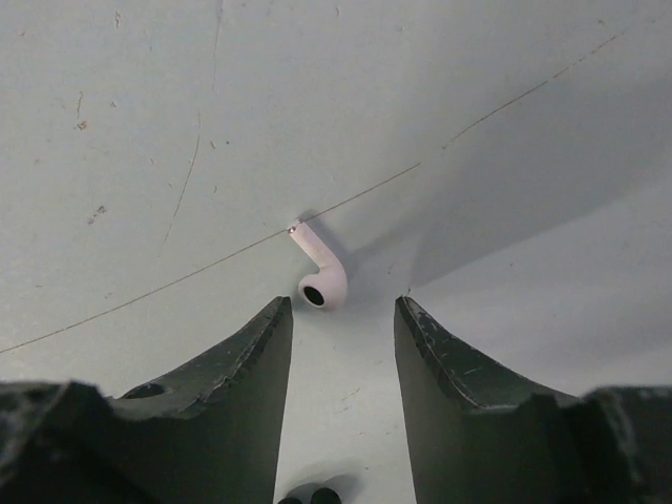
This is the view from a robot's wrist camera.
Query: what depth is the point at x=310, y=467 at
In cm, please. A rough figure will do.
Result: 18
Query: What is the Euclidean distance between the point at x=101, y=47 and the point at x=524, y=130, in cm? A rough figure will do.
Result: 13
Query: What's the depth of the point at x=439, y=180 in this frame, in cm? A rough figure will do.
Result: 15
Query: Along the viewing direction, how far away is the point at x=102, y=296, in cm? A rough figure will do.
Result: 15
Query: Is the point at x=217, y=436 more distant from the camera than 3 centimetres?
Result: Yes.
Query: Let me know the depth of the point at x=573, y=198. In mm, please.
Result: 153
